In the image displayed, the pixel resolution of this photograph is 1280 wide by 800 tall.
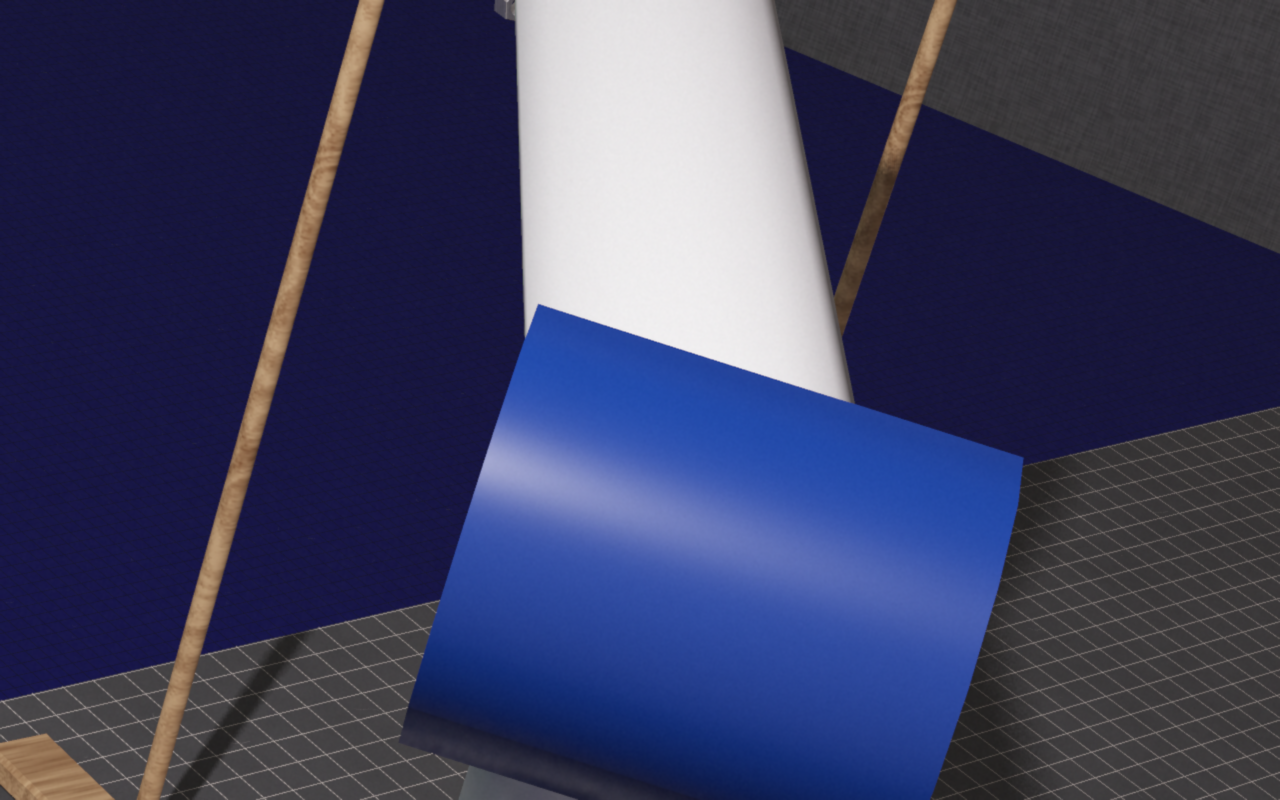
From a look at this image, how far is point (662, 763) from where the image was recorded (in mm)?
833

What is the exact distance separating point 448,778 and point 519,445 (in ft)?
3.477

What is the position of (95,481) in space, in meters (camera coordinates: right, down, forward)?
(-0.433, 0.065, 3.614)

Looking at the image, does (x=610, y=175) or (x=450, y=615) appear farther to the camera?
(x=610, y=175)

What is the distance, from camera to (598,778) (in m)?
0.842

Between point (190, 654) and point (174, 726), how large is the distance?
32 millimetres

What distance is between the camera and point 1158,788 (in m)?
2.033

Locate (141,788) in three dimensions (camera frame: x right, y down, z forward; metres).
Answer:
(-0.189, 0.147, 1.723)

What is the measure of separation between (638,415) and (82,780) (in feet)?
3.197

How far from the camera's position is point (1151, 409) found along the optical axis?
4309 mm

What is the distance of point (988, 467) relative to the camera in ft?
2.776

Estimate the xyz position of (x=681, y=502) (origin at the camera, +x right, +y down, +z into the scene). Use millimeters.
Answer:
(8, 19, 823)

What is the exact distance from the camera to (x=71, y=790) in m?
1.762

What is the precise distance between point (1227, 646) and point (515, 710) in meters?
1.379

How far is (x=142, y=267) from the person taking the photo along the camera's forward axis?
3.969 m

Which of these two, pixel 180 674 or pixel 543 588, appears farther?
pixel 180 674

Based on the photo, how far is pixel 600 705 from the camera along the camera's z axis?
2.713ft

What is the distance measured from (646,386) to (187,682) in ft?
2.912

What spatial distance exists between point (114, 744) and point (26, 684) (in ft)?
4.985

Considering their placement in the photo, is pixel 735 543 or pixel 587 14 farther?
pixel 587 14

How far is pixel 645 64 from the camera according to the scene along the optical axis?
3.443 feet

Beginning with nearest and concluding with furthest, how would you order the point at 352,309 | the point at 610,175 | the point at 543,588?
the point at 543,588, the point at 610,175, the point at 352,309

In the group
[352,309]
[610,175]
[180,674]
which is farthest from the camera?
[352,309]
